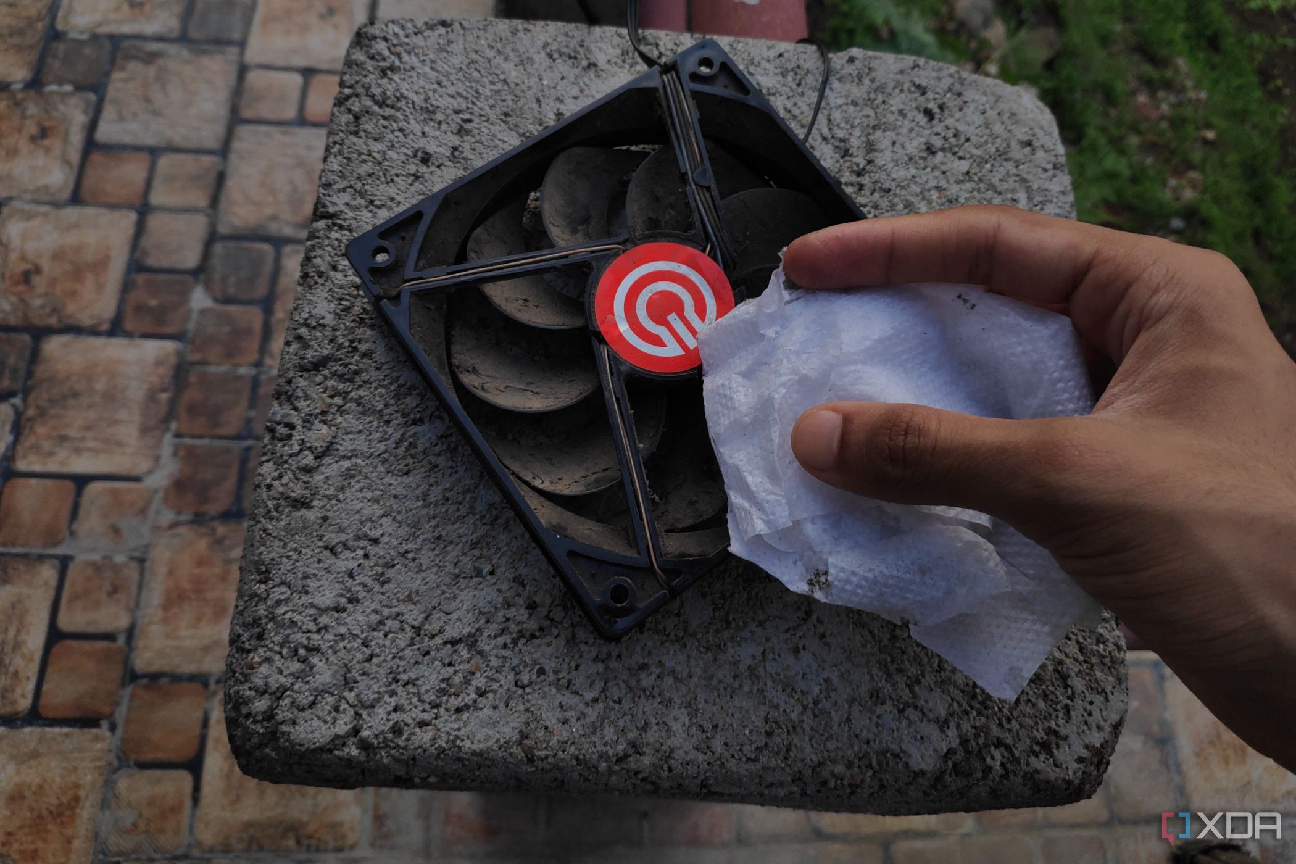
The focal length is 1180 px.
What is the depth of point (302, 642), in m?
0.31
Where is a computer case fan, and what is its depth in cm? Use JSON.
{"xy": [602, 315], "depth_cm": 31.4}
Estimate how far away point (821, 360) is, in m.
0.30
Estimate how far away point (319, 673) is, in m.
0.31
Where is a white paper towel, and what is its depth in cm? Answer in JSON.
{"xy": [877, 538], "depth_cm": 29.0}
